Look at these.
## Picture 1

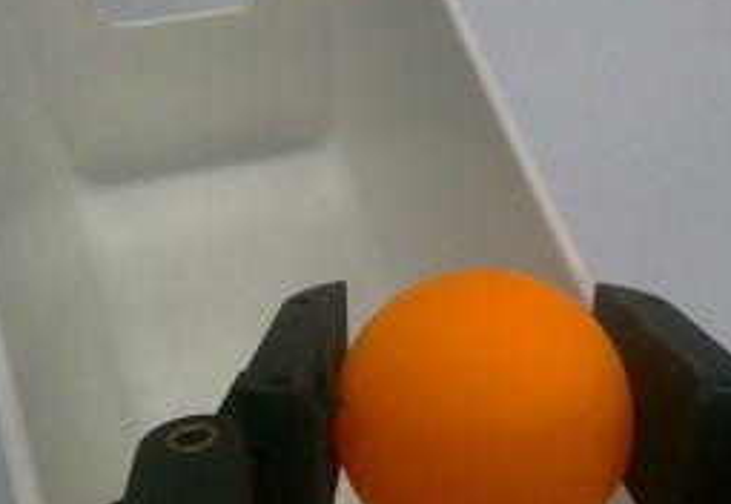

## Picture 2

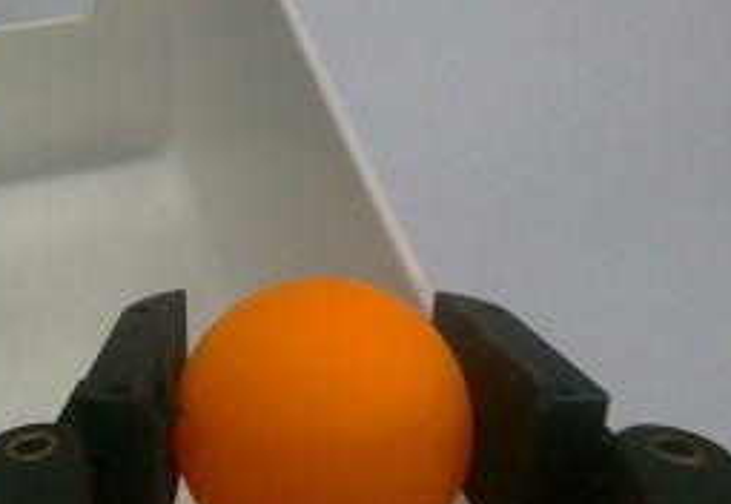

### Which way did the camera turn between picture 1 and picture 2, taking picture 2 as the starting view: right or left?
left

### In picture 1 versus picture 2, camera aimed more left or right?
left

